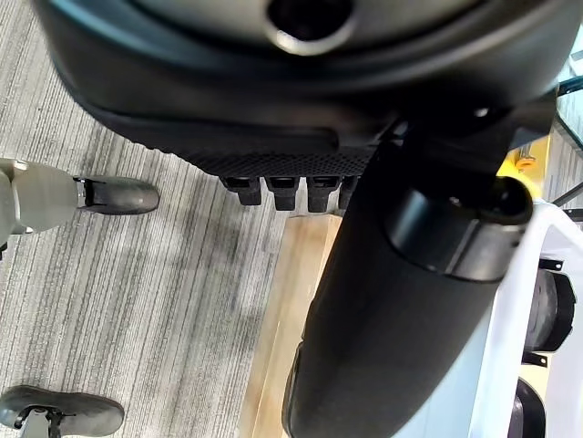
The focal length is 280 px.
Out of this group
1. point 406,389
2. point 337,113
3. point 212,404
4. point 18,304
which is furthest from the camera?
point 212,404

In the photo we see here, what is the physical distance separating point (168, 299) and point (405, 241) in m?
0.575

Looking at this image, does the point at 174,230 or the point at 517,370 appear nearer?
the point at 517,370

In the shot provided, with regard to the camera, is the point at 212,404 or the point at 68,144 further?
the point at 212,404

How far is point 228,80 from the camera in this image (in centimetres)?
5.1

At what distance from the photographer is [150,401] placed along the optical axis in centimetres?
53.9

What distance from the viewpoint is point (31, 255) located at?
1.496 ft

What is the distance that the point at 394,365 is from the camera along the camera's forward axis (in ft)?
0.275

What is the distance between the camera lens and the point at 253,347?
2.066 feet

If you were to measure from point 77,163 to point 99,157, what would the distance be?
0.112ft

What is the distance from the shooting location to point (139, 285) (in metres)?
0.523

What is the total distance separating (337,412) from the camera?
10.3 cm

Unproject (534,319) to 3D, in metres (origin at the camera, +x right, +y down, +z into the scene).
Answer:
(0.346, 0.133, 0.425)

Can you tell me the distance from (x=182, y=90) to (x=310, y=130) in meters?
0.026

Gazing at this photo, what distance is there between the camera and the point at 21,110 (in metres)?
0.440

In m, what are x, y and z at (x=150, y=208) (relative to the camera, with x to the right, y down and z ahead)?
(-0.288, -0.043, 0.518)

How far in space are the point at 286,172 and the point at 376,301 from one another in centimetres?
5.7

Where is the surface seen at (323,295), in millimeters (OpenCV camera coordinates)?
(6, 21, 90)

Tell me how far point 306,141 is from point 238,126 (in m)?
0.016

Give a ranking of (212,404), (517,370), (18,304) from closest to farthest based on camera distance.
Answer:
(517,370), (18,304), (212,404)

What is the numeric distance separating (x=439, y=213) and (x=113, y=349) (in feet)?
2.064

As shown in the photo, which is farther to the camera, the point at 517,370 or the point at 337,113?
the point at 517,370

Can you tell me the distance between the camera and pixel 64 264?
0.476m
